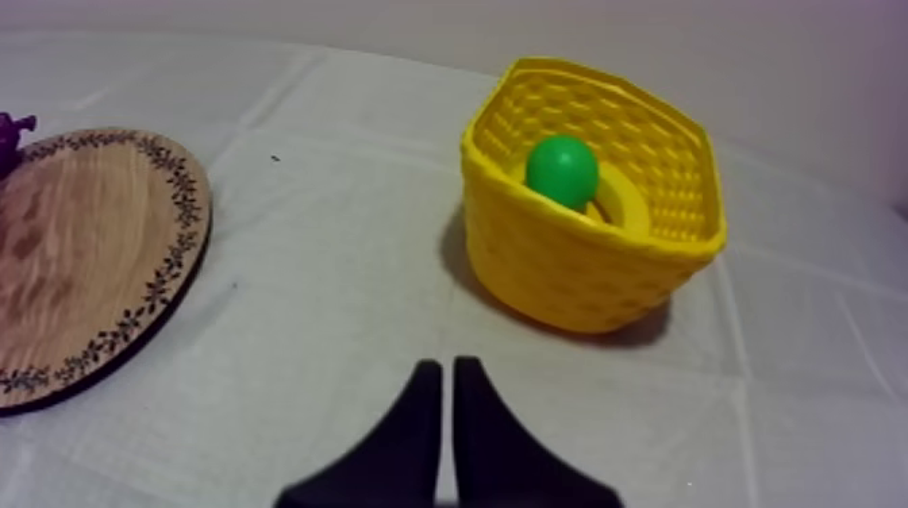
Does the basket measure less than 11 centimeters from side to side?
No
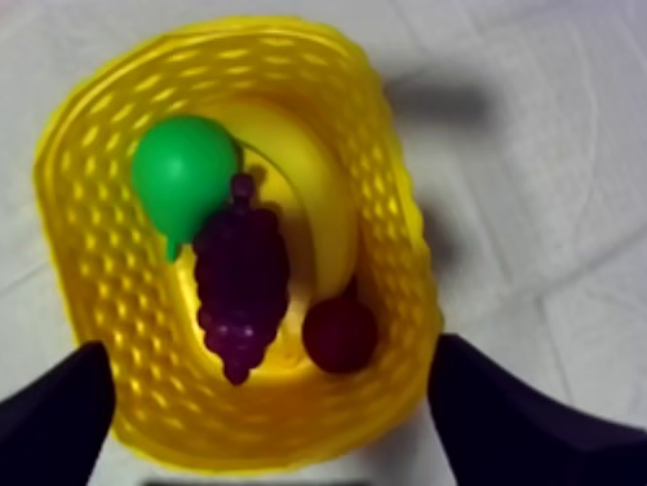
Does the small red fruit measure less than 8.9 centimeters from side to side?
Yes
